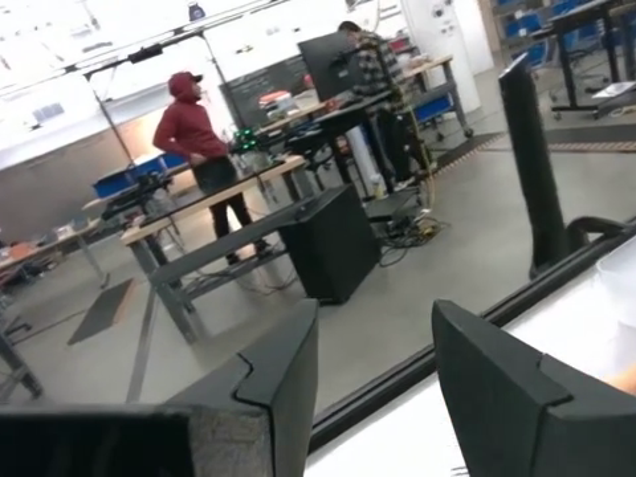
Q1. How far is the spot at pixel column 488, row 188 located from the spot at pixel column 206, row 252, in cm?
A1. 214.1 centimeters

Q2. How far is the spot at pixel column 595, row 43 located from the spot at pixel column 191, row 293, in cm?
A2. 467.3 centimeters

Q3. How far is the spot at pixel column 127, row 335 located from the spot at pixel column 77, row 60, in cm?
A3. 313.0 centimeters

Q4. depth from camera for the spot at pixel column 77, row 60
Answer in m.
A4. 4.664 meters

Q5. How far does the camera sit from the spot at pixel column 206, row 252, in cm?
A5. 275.0 centimeters

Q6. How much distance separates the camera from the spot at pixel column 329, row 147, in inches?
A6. 137.1 inches

